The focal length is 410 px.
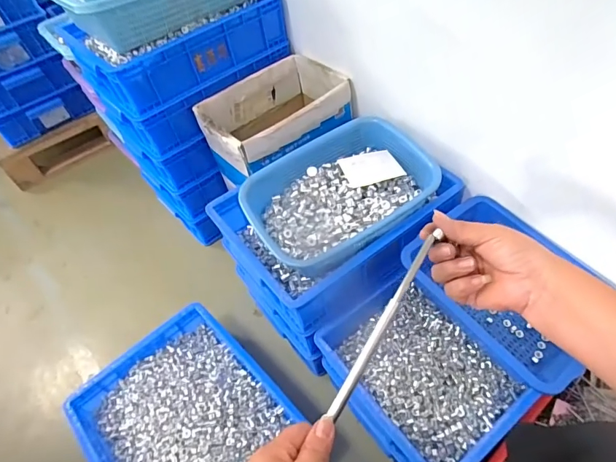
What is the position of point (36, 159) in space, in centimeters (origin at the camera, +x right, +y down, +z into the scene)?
(-89.3, -23.8, 142.6)

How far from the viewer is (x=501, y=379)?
659 millimetres

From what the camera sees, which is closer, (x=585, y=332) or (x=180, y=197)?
(x=585, y=332)

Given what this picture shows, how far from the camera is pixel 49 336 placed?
3.429ft

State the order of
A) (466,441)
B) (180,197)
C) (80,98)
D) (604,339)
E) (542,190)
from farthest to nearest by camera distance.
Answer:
(80,98) → (180,197) → (542,190) → (466,441) → (604,339)

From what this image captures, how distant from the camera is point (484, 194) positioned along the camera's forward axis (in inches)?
30.14

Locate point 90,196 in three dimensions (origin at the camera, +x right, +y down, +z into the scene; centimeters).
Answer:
(-76.2, -12.3, 150.7)

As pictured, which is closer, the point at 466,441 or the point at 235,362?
the point at 466,441

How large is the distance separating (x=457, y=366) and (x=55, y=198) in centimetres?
136.9

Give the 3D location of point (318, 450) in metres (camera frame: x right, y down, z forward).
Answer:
(0.009, 0.184, 0.343)

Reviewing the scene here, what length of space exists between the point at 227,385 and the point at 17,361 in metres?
0.549

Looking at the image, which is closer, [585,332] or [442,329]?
[585,332]

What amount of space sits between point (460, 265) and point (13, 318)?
3.770 ft

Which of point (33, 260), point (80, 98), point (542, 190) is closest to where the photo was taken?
point (542, 190)

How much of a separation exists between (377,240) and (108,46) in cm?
65.6

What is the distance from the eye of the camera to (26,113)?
132.4 centimetres

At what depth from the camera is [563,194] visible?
649mm

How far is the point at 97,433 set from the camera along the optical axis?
811mm

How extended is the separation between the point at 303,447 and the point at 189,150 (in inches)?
29.95

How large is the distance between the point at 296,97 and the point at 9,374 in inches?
36.99

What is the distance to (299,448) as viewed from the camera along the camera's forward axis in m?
0.349

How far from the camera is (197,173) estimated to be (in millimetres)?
1007

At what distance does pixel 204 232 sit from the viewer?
3.720 feet
